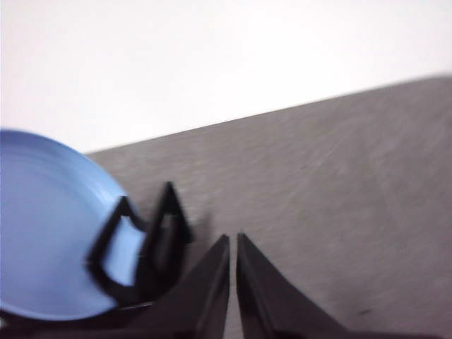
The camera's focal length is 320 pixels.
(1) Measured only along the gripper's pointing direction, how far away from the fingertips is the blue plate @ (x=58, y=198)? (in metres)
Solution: Roughly 0.197 m.
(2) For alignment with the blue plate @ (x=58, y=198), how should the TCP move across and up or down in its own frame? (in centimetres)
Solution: Left: 18.1 cm, then down: 7.8 cm.
